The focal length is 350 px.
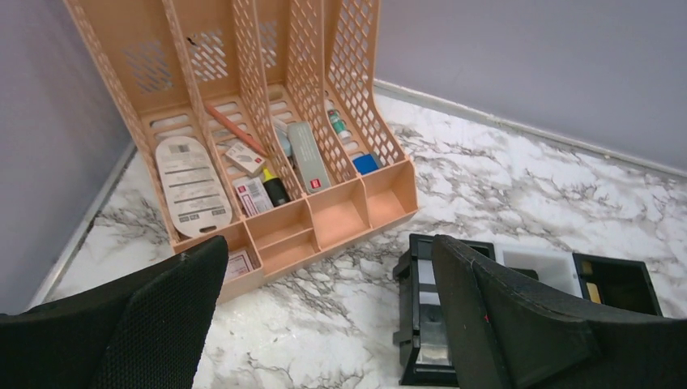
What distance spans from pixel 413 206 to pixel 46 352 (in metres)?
0.49

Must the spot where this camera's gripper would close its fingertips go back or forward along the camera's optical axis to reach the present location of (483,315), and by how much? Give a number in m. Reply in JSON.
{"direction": "back", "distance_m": 0.052}

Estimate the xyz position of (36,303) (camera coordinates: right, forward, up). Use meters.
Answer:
(-0.375, 0.420, -0.126)

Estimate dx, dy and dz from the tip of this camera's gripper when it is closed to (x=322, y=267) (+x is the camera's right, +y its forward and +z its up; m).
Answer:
(-0.027, 0.349, -0.078)

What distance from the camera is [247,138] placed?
1.784 feet

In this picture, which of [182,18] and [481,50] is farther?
[481,50]

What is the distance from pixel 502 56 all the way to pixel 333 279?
46.8 cm

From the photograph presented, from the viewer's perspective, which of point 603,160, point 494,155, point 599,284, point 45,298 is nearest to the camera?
point 45,298

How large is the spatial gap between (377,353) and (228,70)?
18.36 inches

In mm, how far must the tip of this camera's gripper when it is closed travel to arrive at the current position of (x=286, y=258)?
347

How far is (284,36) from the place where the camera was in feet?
1.75

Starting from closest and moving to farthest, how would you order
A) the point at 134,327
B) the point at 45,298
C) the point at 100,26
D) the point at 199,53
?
the point at 134,327, the point at 100,26, the point at 45,298, the point at 199,53

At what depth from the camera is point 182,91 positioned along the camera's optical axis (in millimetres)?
537

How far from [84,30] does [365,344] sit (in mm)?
463

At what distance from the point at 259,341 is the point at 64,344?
1.358ft

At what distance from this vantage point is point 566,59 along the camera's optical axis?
0.58m

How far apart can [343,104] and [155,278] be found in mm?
547

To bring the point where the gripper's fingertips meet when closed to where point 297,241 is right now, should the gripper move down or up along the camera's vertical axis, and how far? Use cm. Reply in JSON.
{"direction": "down", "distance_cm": 3.9}

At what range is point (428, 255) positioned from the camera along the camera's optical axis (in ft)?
1.61

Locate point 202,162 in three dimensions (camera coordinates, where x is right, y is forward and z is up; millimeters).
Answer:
(-213, 515, 54)

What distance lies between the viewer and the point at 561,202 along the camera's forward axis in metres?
0.63

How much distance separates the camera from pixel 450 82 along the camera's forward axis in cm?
66.5

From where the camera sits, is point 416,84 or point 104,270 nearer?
point 104,270

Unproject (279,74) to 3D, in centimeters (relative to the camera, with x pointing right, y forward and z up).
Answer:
(-11.4, 59.6, 21.1)

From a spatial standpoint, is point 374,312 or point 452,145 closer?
point 374,312

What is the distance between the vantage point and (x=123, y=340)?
0.08 m

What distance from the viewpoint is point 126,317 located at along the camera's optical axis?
7.9 cm
